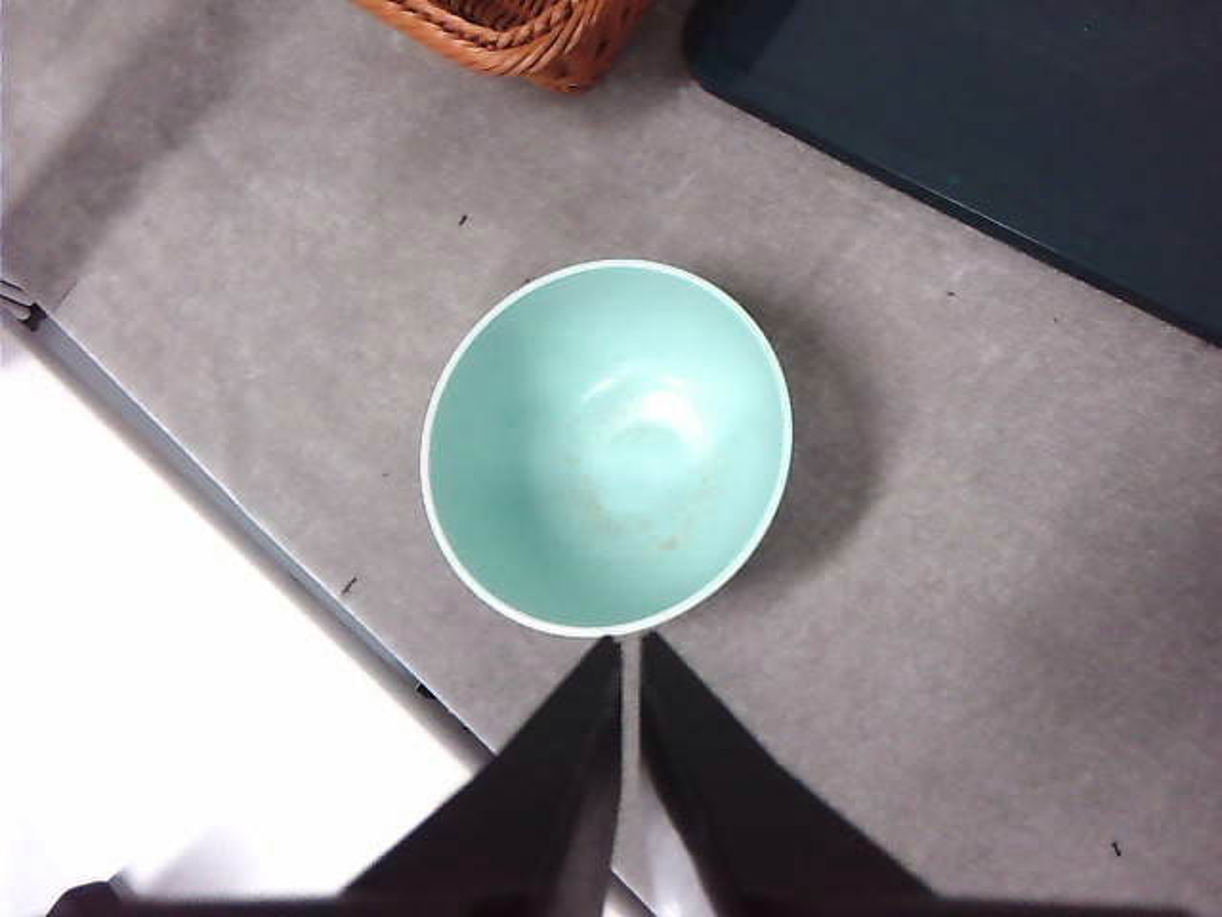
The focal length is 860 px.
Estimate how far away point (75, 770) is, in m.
0.354
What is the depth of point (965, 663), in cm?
27.3
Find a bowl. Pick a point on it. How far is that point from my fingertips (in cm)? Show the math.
Where the fingertips would meet: pixel (633, 663), depth: about 12.3 cm
Bowl: pixel (608, 446), depth: about 32.0 cm
Ahead = object depth - fingertip depth = 32.0 - 12.3 = 19.7 cm
Right of the fingertips: about -0.8 cm
Down from the fingertips: about -3.3 cm
Distance = sqrt(ahead^2 + right^2 + down^2) = sqrt(19.7^2 + (-0.8)^2 + (-3.3)^2) = 20.0 cm
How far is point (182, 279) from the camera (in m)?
0.403
